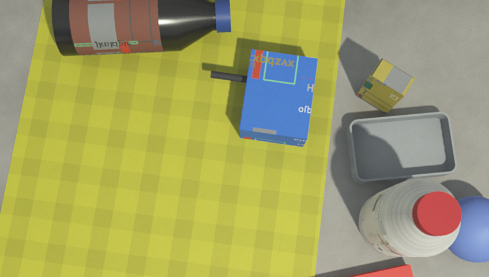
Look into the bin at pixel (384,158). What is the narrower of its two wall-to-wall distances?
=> About 5 cm
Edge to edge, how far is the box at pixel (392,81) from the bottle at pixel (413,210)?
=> About 7 cm
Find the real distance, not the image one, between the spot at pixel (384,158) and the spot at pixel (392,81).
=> About 9 cm
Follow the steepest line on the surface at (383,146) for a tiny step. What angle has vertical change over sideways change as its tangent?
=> About 0 degrees
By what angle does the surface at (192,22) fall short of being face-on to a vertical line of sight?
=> About 44 degrees
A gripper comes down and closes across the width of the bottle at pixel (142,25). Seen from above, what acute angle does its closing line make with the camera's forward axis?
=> About 3 degrees
